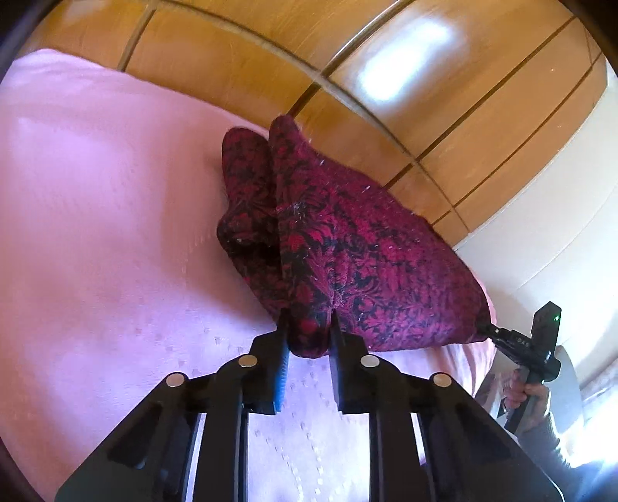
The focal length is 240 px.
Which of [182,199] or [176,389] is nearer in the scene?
[176,389]

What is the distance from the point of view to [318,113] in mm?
456

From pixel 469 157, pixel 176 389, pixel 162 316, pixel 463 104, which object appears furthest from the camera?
pixel 469 157

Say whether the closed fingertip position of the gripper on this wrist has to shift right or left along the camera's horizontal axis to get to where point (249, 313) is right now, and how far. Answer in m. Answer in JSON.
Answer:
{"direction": "left", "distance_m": 0.042}

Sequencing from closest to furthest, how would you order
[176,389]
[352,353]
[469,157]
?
1. [176,389]
2. [352,353]
3. [469,157]

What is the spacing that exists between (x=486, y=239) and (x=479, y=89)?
82.9 cm

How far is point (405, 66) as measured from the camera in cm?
36.9

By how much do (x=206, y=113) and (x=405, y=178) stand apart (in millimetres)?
586

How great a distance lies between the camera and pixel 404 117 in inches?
19.20

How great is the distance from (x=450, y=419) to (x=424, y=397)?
16 mm

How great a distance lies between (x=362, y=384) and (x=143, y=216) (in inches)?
6.84

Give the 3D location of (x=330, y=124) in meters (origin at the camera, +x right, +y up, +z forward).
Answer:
(0.047, 0.310, 0.485)

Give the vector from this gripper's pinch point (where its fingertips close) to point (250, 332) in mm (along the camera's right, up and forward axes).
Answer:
(-40, -15, 21)

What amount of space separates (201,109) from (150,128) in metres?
0.151

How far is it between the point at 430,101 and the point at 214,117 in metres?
0.508

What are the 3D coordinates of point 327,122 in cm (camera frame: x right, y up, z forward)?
(4.0, 31.1, 47.9)

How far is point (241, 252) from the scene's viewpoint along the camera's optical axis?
155 millimetres

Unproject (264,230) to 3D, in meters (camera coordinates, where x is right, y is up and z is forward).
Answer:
(-0.029, 0.018, 0.148)

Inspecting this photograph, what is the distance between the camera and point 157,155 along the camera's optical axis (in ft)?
0.601

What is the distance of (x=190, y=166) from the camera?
209 mm

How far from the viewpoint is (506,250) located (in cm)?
89.7

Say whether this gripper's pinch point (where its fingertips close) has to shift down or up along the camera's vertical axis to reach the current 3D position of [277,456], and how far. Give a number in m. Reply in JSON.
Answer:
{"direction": "down", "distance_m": 0.083}

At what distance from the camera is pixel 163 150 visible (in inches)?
7.60

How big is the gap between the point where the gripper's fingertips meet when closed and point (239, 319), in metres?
0.052

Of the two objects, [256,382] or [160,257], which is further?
[160,257]

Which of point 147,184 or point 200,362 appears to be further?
point 147,184

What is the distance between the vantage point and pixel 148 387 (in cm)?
8.7
